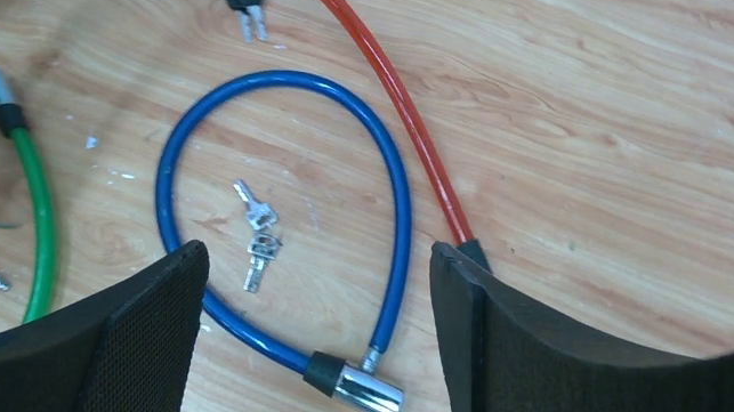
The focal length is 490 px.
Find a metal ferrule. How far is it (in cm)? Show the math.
Location: (362, 389)
Edge pixels: (338, 379), (400, 409)
Apparent size = √((400 - 338)² + (409 - 379)²) = 69 px
Physical size ≈ 3.9 cm
Depth = focal length · physical size / apparent size = 490 · 3.9 / 69 = 27.7 cm
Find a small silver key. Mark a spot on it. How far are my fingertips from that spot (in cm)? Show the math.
Where the fingertips would meet: pixel (319, 254), depth ≈ 14.9 cm
Small silver key: pixel (264, 247), depth ≈ 33.7 cm
Ahead = object depth - fingertip depth = 33.7 - 14.9 = 18.8 cm
Right of the fingertips ≈ -4.5 cm
Down from the fingertips ≈ 1.9 cm
Total distance = √(ahead² + right² + down²) = √(18.8² + (-4.5)² + 1.9²) = 19.4 cm
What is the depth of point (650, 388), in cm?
4.5
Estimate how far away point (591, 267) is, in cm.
33.2
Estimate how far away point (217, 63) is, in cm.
38.5
